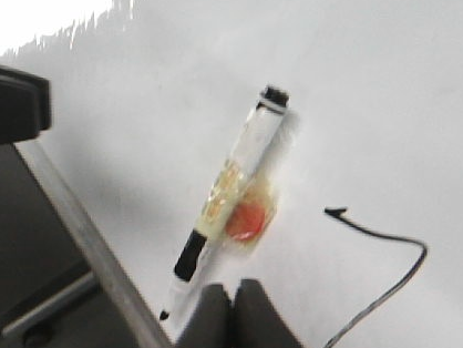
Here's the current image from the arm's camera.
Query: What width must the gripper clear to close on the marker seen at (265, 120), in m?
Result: Around 0.015 metres, I'd say.
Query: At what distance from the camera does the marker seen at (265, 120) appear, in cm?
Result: The camera is 26.7 centimetres from the marker seen at (265, 120).
